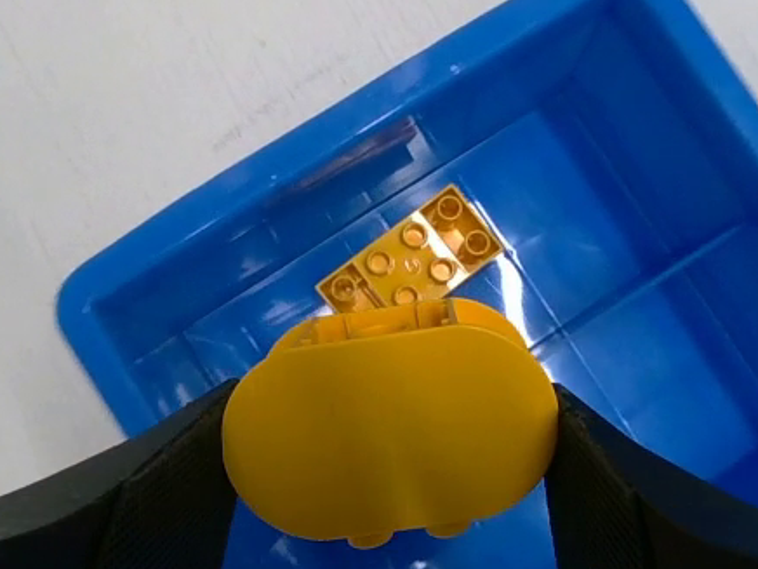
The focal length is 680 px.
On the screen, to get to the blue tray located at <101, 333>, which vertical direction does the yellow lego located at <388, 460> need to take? Up.
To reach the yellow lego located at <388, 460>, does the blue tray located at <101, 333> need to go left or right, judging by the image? Right.
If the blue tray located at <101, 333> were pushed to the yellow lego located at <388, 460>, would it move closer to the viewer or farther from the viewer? Closer.
